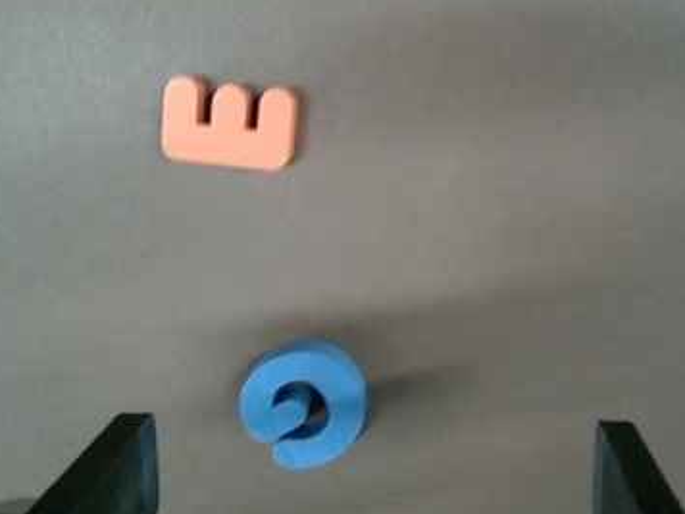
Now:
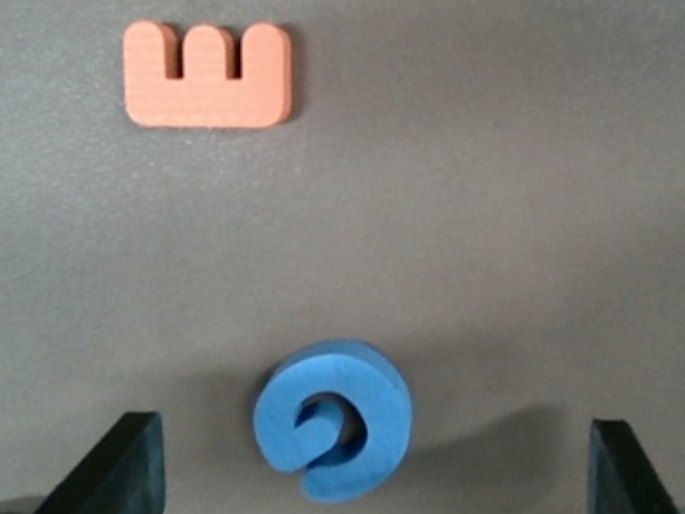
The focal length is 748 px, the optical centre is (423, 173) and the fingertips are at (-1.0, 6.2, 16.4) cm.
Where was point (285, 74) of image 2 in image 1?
[293, 127]
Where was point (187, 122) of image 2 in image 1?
[210, 159]
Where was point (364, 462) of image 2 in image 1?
[325, 439]
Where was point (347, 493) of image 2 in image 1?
[310, 461]
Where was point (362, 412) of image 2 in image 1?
[326, 399]
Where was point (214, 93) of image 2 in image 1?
[234, 139]
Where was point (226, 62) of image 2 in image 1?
[245, 114]
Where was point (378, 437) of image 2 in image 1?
[337, 420]
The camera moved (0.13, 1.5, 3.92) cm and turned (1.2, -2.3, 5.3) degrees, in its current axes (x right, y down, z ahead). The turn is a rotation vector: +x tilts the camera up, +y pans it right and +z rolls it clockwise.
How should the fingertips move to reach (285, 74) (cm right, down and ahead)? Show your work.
In image 1: (293, 127)
Lens distortion: small
With the camera's turn undone = (293, 127) rotated by (-1.2, 2.3, -5.3) degrees = (321, 154)
Shift in y = 154 − 74 = 80 px
Pixels from centre = 154 − 173 = -19 px
Depth = (focal length × move down − pixels from centre × move ahead) / shift = (748 × 1.5 − (-19) × 3.92) / 80 = (1122 − (-74.48)) / 80 = 1196.48 / 80 = 15.0 cm
Right of the camera = (x − centre x) × depth / focal length = (285 − 423) × 15.0 / 748 = -2.8 cm
Down from the camera = (y − centre y) × depth / focal length = (74 − 173) × 15.0 / 748 = -2.0 cm
Offset = (right, down, depth) − fingertips = (-2.8, -2.0, 15.0) − (-1.0, 6.2, 16.4) = (-1.8, -8.2, -1.4) cm
Between the fingers? no
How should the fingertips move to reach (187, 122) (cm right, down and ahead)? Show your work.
In image 1: (210, 159)
Lens distortion: small
With the camera's turn undone = (210, 159) rotated by (-1.2, 2.3, -5.3) degrees = (242, 193)
Shift in y = 193 − 122 = 71 px
Pixels from centre = 193 − 173 = 20 px
Depth = (focal length × move down − pixels from centre × move ahead) / shift = (748 × 1.5 − 20 × 3.92) / 71 = (1122 − 78.4) / 71 = 1043.6 / 71 = 14.7 cm
Right of the camera = (x − centre x) × depth / focal length = (187 − 423) × 14.7 / 748 = -4.6 cm
Down from the camera = (y − centre y) × depth / focal length = (122 − 173) × 14.7 / 748 = -1.0 cm
Offset = (right, down, depth) − fingertips = (-4.6, -1.0, 14.7) − (-1.0, 6.2, 16.4) = (-3.6, -7.2, -1.7) cm
Between the fingers? no
